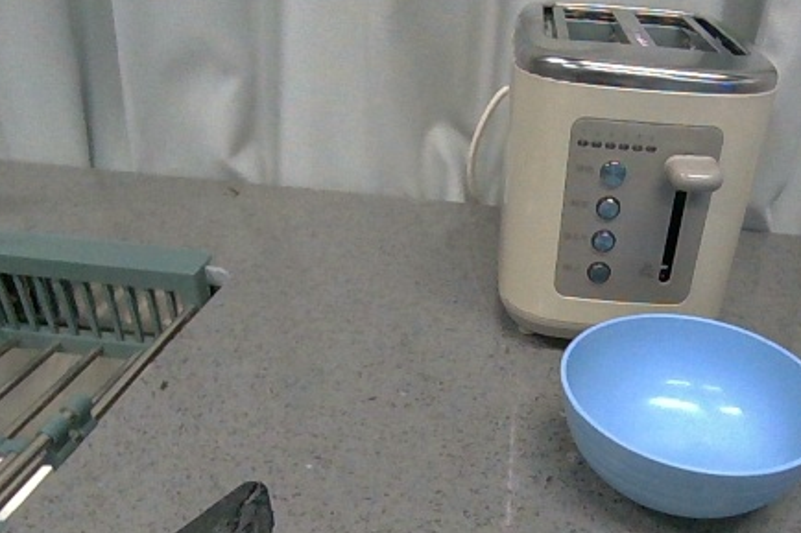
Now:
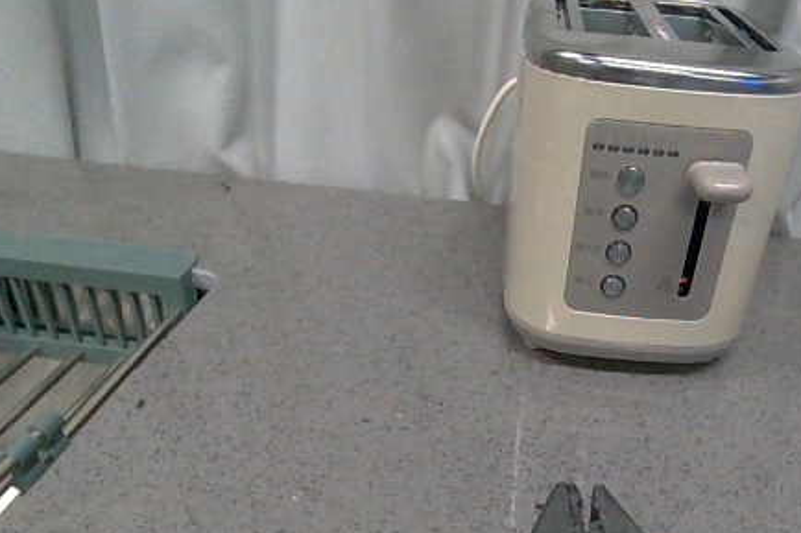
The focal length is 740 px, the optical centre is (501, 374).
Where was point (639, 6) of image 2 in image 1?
[621, 17]
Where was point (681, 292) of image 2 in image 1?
[662, 277]
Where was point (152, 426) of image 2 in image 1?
[175, 405]
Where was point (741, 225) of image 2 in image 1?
[715, 214]
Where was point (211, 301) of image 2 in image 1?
[224, 295]
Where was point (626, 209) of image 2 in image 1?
[609, 200]
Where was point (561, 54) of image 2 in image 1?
[548, 59]
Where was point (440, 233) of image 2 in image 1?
[438, 232]
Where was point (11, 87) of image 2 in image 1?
[30, 100]
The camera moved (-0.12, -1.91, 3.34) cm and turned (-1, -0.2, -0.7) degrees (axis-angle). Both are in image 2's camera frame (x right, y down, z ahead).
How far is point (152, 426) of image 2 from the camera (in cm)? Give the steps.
Same point in image 1: (175, 405)
Lens distortion: small
Corrected for the turn = (175, 405) rotated by (1, 0.2, 0.7) degrees = (178, 388)
Shift in y = 388 - 426 = -38 px
Pixels from centre = 388 - 374 = 14 px
Depth = (focal length · move down - pixels from centre · move ahead) / shift = (740 · (-1.91) - 14 · 3.34) / (-38) = (-1413.4 - 46.76) / (-38) = -1460.16 / (-38) = 38.4 cm
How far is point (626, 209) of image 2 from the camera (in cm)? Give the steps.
Same point in image 1: (609, 200)
Lens distortion: small
Corrected for the turn = (609, 200) rotated by (1, 0.2, 0.7) degrees = (614, 188)
Shift in y = 188 - 209 = -21 px
Pixels from centre = 188 - 374 = -186 px
Depth = (focal length · move down - pixels from centre · move ahead) / shift = (740 · (-1.91) - (-186) · 3.34) / (-21) = (-1413.4 - (-621.24)) / (-21) = -792.16 / (-21) = 37.7 cm
